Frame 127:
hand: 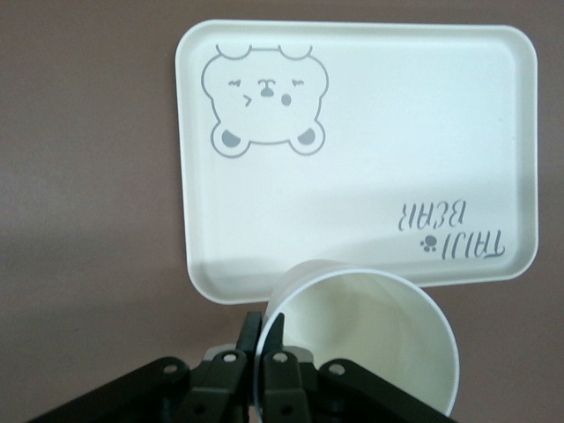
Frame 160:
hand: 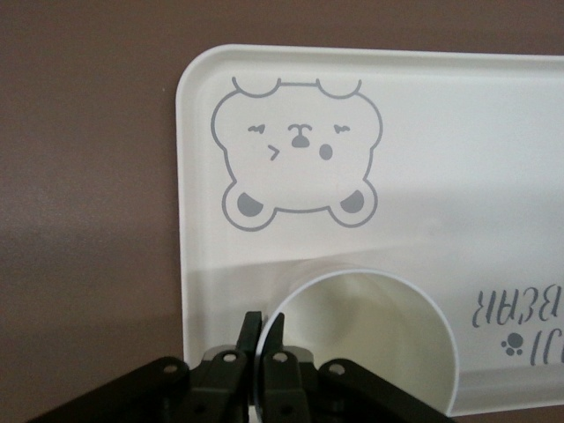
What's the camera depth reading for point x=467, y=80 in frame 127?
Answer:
29.9 cm.
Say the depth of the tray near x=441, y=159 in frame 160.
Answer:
21.6 cm.
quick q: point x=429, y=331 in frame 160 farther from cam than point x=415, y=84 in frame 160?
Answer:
No.
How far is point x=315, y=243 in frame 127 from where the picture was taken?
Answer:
28.8 cm.
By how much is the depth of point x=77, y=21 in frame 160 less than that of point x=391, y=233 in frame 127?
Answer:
10.6 cm.
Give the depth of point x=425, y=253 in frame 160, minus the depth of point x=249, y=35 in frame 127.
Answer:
-5.6 cm.
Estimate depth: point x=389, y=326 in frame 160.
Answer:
18.6 cm.
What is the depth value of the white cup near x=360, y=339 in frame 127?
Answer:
19.8 cm.
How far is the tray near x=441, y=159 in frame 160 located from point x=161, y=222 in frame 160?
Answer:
17.6 cm.
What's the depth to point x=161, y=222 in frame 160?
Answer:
19.7 cm.
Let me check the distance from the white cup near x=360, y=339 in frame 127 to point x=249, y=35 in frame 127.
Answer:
23.8 cm.
